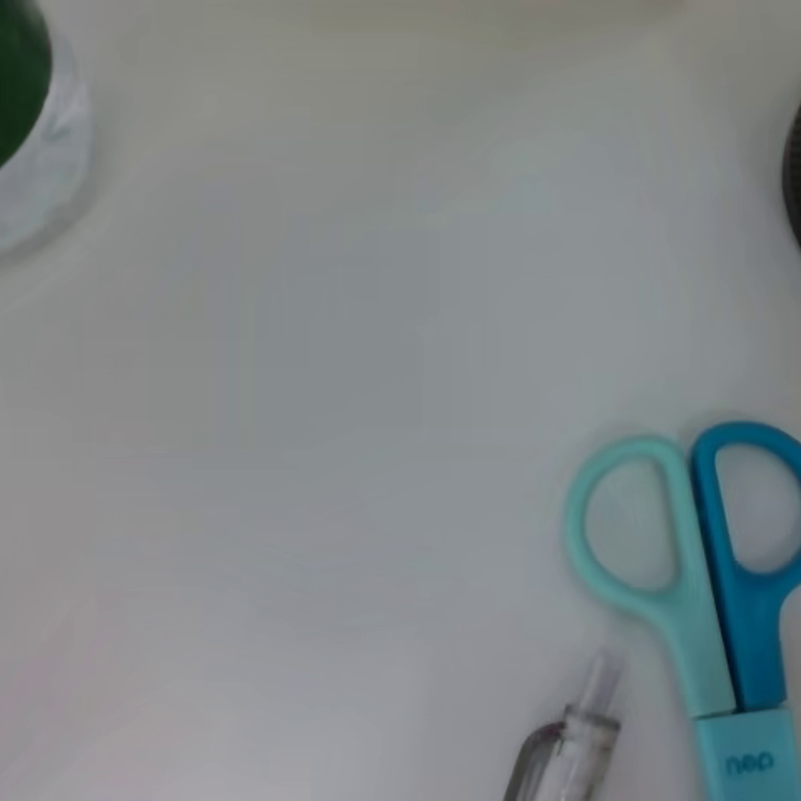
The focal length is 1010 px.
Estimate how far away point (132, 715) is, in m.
0.189
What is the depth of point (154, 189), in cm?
21.8
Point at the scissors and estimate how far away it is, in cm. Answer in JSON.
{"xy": [715, 618], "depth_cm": 18.8}
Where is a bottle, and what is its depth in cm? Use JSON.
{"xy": [40, 99], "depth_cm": 19.1}
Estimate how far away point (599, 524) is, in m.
0.198
